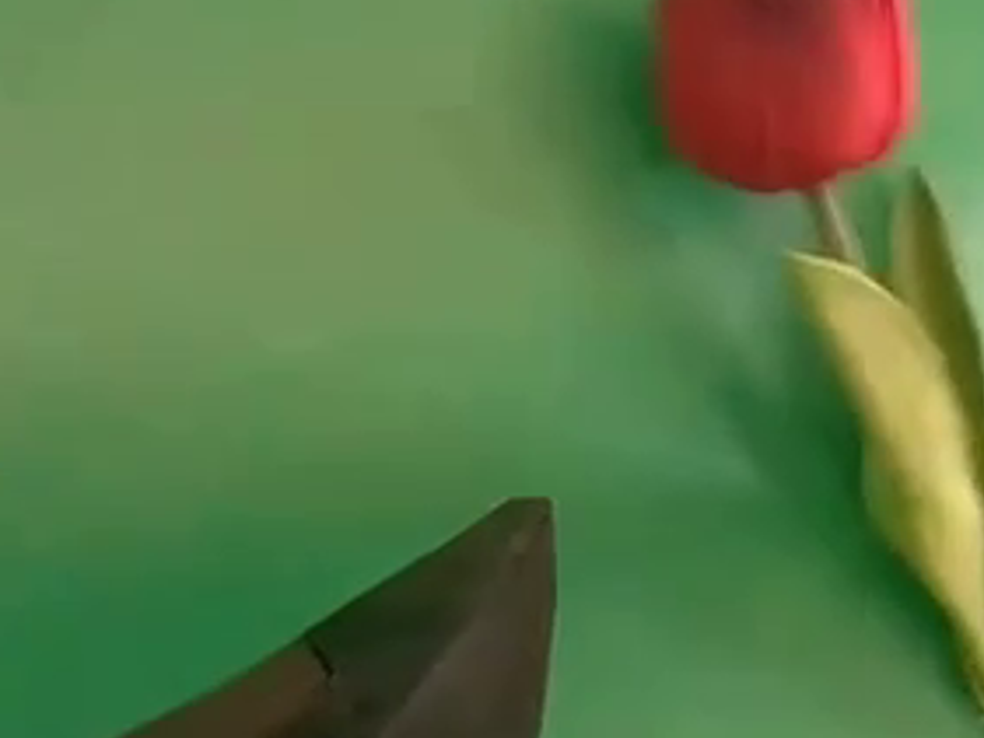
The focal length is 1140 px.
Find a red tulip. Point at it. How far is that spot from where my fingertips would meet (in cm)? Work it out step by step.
Where the fingertips would meet: pixel (756, 552), depth ≈ 11.0 cm
Red tulip: pixel (786, 43), depth ≈ 15.3 cm
Forward = object depth - fingertip depth = 15.3 - 11.0 = 4.3 cm
Right of the fingertips ≈ 0.8 cm
Down from the fingertips ≈ -6.1 cm
Distance = √(forward² + right² + down²) = √(4.3² + 0.8² + (-6.1)²) = 7.5 cm
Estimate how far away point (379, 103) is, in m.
0.152
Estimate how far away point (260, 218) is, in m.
0.143
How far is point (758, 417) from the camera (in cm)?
17.9
